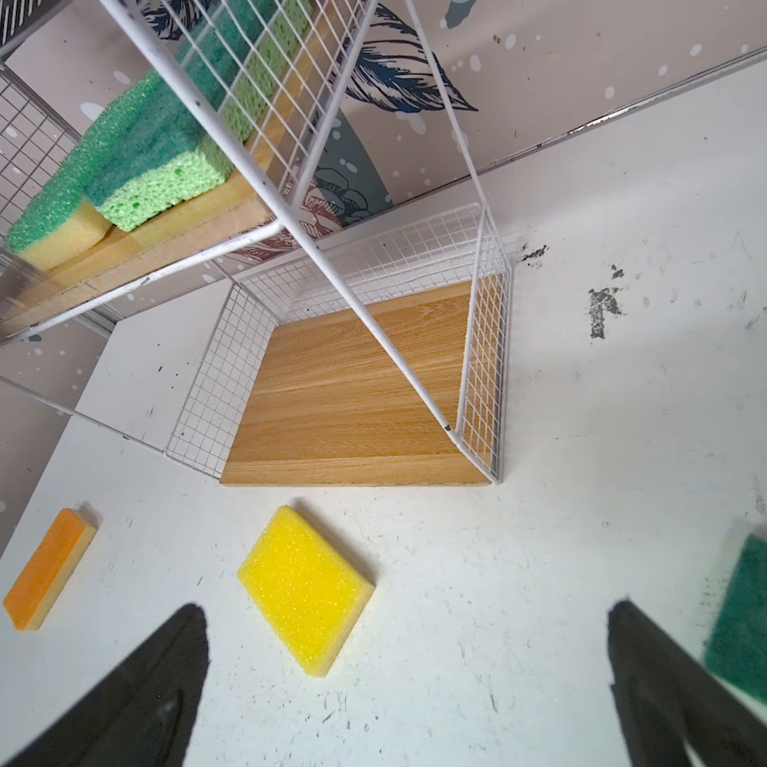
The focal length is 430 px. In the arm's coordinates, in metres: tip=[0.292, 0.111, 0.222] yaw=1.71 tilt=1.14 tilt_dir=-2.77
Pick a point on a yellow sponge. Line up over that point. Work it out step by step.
Yellow sponge: at (308, 589)
Where the gripper would land: (566, 672)
Offset right in the picture ≈ -0.179 m
Offset up in the picture ≈ 0.054 m
Picture right, in the arm's axes = (cos(yaw), sin(yaw)) = (cos(1.71), sin(1.71)) = (-0.139, 0.990)
Picture up, in the arm's axes = (-sin(yaw), cos(yaw)) = (-0.990, -0.139)
Move = offset right * picture right + offset up * picture up = -0.179 * (-0.139, 0.990) + 0.054 * (-0.990, -0.139) = (-0.029, -0.185) m
Target = tip + move = (0.292, 0.111) + (-0.029, -0.185) = (0.263, -0.074) m
Distance to move = sqrt((-0.029)^2 + (-0.185)^2) = 0.187 m
Lined up before moving (within 0.02 m)? 0.187 >= 0.02, so no
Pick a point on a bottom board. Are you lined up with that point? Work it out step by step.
Bottom board: at (338, 422)
Where the gripper would land: (566, 672)
Offset right in the picture ≈ -0.165 m
Offset up in the picture ≈ 0.191 m
Picture right, in the arm's axes = (cos(yaw), sin(yaw)) = (cos(1.71), sin(1.71)) = (-0.139, 0.990)
Picture up, in the arm's axes = (-sin(yaw), cos(yaw)) = (-0.990, -0.139)
Move = offset right * picture right + offset up * picture up = -0.165 * (-0.139, 0.990) + 0.191 * (-0.990, -0.139) = (-0.166, -0.190) m
Target = tip + move = (0.292, 0.111) + (-0.166, -0.190) = (0.126, -0.079) m
Distance to move = sqrt((-0.166)^2 + (-0.190)^2) = 0.252 m
Lined up (within 0.02 m)? 0.252 >= 0.02, so no
